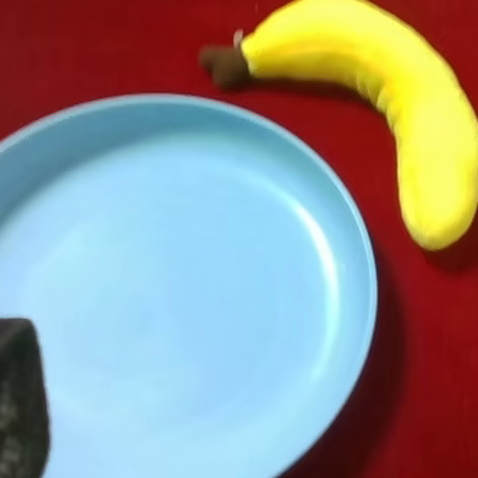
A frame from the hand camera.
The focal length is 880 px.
Would the blue plate @ 180,248 remain out ahead of the end effector after it moves 0.7 metres forward? Write 1 for yes and 0 for no.
Answer: 0
L/R offset to the blue plate @ 180,248 from the tips in m? No need to be exact.
Answer: 0.08 to the left
